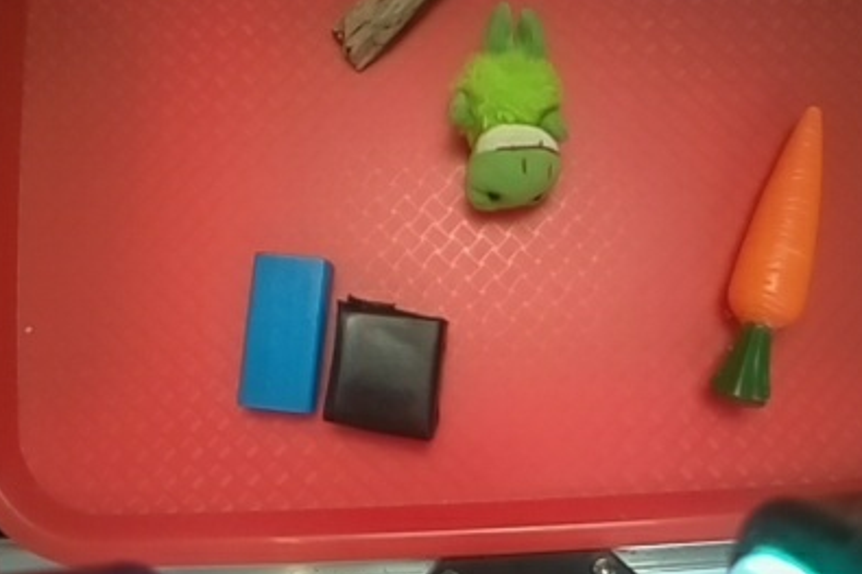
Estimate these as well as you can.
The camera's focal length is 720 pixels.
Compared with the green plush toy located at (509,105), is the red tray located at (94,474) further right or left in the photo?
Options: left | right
left
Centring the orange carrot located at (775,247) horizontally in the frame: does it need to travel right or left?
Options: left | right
left
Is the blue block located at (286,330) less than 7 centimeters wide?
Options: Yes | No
Yes
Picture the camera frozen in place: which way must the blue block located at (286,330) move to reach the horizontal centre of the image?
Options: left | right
right
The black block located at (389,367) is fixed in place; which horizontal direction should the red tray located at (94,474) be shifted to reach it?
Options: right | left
right
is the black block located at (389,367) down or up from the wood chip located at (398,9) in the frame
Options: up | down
down
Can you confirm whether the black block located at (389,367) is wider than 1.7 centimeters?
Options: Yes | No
Yes
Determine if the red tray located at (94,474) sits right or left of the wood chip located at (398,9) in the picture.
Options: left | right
left
